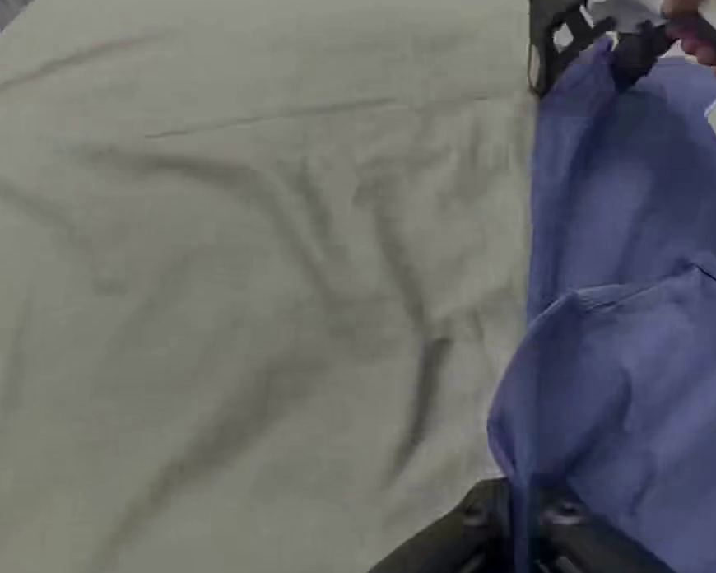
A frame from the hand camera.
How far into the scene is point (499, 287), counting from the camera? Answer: 0.244 m from the camera.
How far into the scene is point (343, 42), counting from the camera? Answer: 0.414 m from the camera.
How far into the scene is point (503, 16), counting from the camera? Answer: 0.422 m from the camera.
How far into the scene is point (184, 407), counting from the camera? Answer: 0.235 m from the camera.
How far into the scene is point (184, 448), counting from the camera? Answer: 0.223 m from the camera.
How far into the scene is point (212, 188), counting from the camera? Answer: 0.320 m from the camera.
